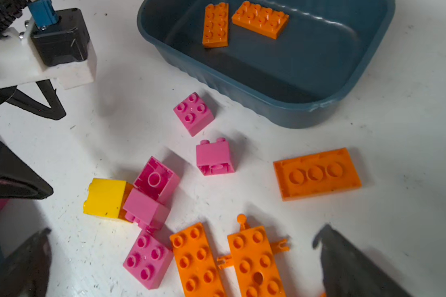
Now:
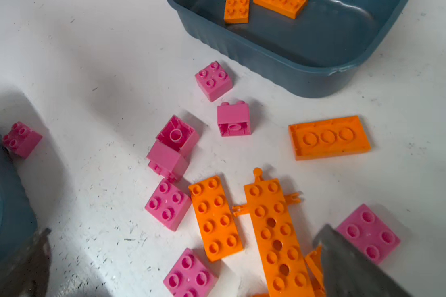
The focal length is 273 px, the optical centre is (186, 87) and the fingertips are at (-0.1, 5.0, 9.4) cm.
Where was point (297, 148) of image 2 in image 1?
[283, 188]
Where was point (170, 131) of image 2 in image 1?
[148, 174]
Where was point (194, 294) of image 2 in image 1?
out of view
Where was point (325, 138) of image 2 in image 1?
[312, 175]
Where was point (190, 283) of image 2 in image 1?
out of view
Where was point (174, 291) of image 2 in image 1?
out of view
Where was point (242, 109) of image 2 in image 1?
[223, 147]
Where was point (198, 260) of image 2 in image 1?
out of view
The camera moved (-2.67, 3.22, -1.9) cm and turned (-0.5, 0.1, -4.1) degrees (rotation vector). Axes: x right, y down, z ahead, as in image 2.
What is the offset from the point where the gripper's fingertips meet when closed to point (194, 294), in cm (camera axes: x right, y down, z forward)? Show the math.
In image 1: out of view, so can't triangulate
Estimated depth ≈ 21.2 cm
Right of the camera ≈ 0.6 cm
Down from the camera ≈ 15.1 cm
Offset = (right, down, depth) - fingertips = (0.6, 15.1, 21.2) - (-0.1, 5.0, 9.4) = (0.7, 10.1, 11.8) cm
Would the fingertips close on that exact spot? no
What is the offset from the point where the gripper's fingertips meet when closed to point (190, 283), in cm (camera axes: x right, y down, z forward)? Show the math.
In image 1: out of view, so can't triangulate
Estimated depth ≈ 21.8 cm
Right of the camera ≈ 0.3 cm
Down from the camera ≈ 14.7 cm
Offset = (right, down, depth) - fingertips = (0.3, 14.7, 21.8) - (-0.1, 5.0, 9.4) = (0.4, 9.7, 12.4) cm
Would the fingertips close on that exact spot? no
